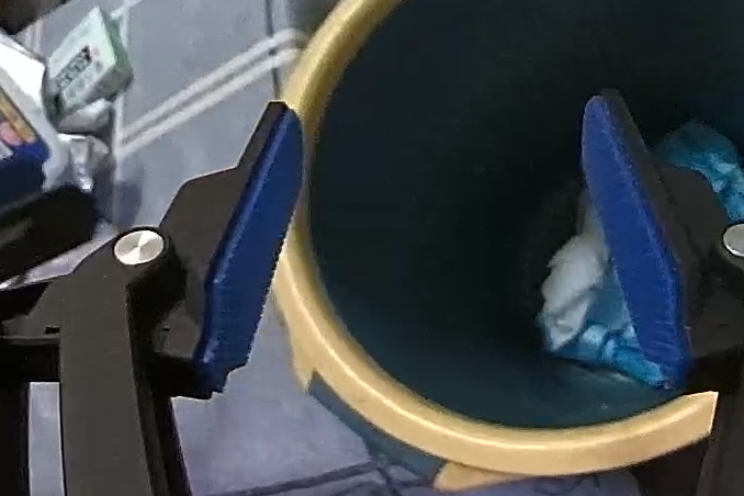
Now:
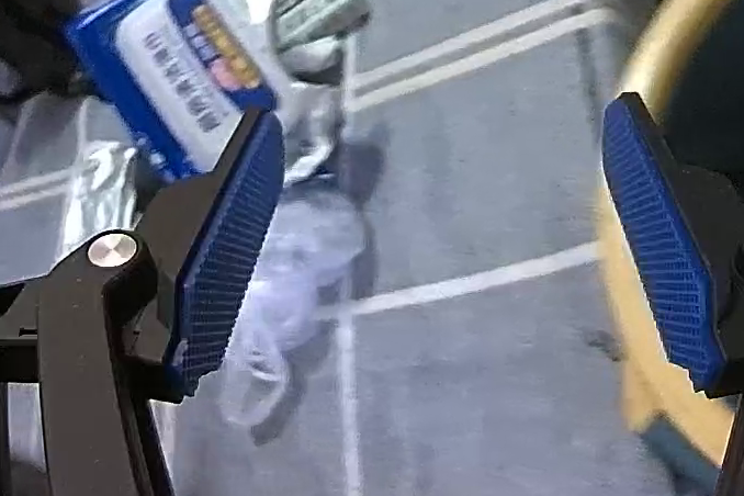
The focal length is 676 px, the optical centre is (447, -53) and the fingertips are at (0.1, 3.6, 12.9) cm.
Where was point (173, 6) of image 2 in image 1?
out of view
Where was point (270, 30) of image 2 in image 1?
[47, 96]
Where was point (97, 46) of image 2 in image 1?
out of view
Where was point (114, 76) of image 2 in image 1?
out of view
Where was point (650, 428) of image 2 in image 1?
[314, 389]
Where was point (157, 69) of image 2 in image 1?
out of view
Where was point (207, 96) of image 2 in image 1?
out of view
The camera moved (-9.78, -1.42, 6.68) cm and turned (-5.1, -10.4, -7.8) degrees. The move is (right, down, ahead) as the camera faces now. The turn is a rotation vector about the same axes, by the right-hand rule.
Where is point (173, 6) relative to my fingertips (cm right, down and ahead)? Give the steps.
In image 1: out of view, so can't triangulate
Depth by eye ≈ 31.8 cm
Right of the camera ≈ -13.7 cm
Down from the camera ≈ 2.9 cm
Offset = (right, down, depth) - fingertips = (-13.7, 2.9, 31.8) - (0.1, 3.6, 12.9) = (-13.8, -0.7, 18.9) cm
Between the fingers? no
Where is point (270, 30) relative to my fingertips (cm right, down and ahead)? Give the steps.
In image 1: (47, 96)
Lens distortion: too large to triangulate
Depth by eye ≈ 32.6 cm
Right of the camera ≈ -8.8 cm
Down from the camera ≈ 4.1 cm
Offset = (right, down, depth) - fingertips = (-8.8, 4.1, 32.6) - (0.1, 3.6, 12.9) = (-8.9, 0.5, 19.7) cm
Between the fingers? no
